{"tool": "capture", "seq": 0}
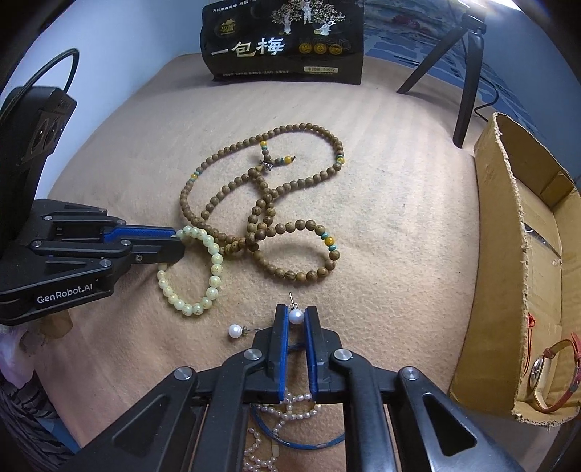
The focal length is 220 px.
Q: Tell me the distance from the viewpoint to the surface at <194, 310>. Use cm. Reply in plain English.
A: Looks like 13.4 centimeters.
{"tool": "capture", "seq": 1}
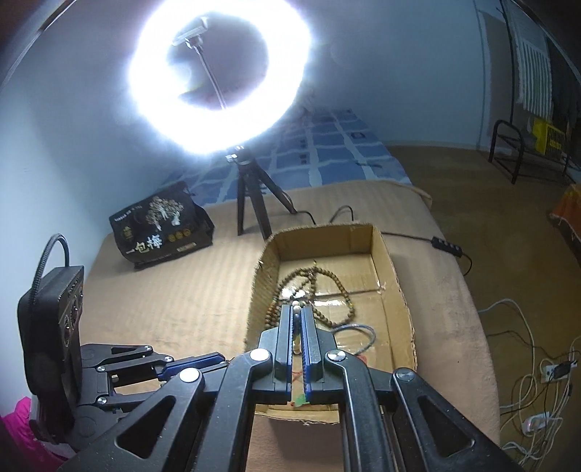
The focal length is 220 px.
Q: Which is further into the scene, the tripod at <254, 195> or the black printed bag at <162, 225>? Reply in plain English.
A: The black printed bag is more distant.
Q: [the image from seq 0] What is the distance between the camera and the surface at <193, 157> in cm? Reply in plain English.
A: 19.7 centimeters or so.
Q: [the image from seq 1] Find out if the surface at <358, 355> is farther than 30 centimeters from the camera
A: no
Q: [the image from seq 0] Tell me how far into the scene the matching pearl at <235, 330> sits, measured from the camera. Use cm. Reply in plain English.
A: 12.5 centimeters from the camera.
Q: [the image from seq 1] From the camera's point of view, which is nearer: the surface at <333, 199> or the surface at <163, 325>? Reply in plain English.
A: The surface at <163, 325> is closer.
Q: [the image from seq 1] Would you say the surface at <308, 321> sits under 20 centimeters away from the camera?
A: yes
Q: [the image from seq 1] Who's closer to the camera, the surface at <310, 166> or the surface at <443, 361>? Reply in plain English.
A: The surface at <443, 361> is closer to the camera.
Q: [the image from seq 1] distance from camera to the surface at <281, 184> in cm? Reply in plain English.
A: Depth: 61.6 centimeters.
